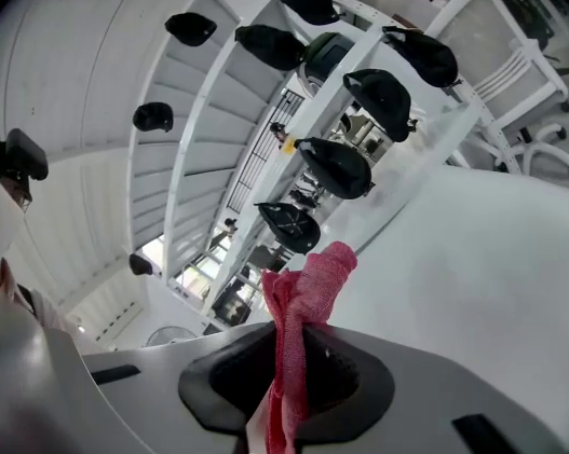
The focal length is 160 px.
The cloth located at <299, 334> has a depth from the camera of 0.089 meters.
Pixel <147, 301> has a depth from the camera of 2.991 meters.
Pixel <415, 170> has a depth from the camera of 0.466 meters.
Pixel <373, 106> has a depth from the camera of 0.354 meters.
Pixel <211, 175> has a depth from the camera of 0.994 meters.
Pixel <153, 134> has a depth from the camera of 0.793 meters.
